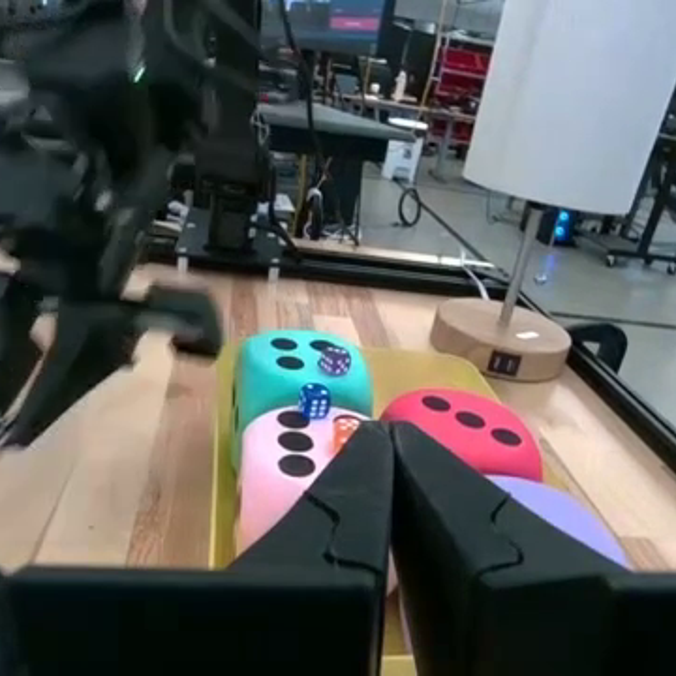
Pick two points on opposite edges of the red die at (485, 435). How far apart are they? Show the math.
Physical span ≈ 8.2 cm
Opposite edges: (408, 394), (542, 466)
Span in pixels = √((542 - 408)² + (466 - 394)²) = 152 px
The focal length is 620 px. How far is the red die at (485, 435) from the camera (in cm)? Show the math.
Depth = focal length · physical span / span in pixels = 620 · 8.2 / 152 = 33.4 cm
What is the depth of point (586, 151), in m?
0.495
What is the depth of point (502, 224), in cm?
473.7
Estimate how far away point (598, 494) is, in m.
0.445
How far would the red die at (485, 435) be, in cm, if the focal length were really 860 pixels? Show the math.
Depth = focal length · physical span / span in pixels = 860 · 8.2 / 152 = 46.4 cm
